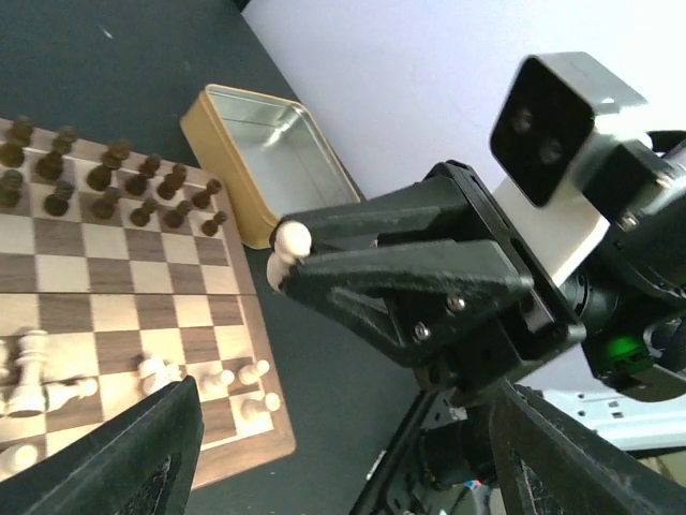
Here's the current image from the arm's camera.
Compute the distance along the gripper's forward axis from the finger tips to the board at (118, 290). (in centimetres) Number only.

19.2

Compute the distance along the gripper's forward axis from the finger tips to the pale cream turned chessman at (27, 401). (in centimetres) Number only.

9.5

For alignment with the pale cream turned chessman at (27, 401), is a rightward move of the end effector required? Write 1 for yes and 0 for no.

0

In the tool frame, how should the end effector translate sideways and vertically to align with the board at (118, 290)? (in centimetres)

16.9 to the left, 8.1 down

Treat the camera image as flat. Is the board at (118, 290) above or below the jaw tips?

above

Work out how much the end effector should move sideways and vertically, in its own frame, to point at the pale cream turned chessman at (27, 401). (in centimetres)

17.3 to the left, 9.4 down

